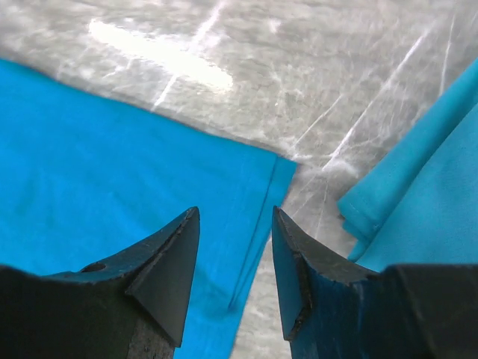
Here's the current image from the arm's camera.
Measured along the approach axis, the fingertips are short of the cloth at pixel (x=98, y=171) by 0.06 meters.
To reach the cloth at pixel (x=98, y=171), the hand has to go left.
